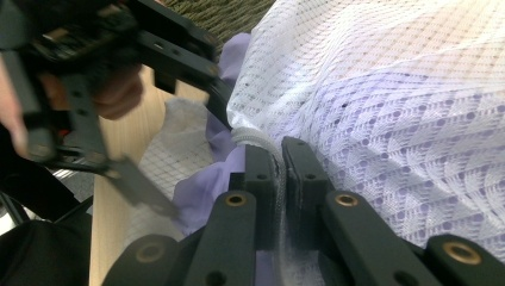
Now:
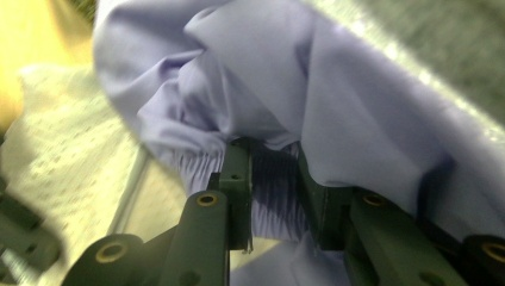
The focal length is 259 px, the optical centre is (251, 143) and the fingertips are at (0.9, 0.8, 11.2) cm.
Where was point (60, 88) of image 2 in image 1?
[188, 115]
